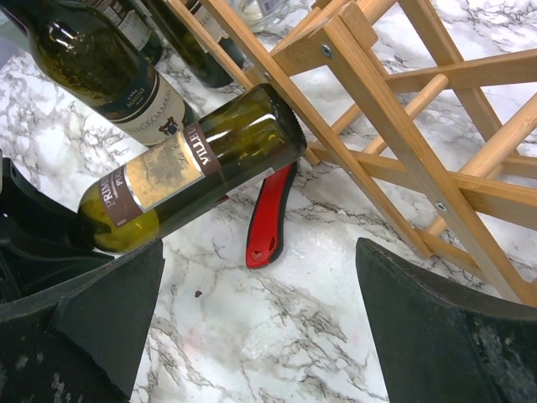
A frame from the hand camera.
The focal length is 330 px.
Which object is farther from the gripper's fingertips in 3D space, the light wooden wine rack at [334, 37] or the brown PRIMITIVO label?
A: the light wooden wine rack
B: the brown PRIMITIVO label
B: the brown PRIMITIVO label
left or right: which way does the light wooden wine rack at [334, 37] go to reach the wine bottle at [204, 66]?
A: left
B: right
A: left
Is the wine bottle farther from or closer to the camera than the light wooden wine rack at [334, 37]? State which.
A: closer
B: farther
B: farther
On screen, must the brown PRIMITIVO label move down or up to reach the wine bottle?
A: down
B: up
B: up
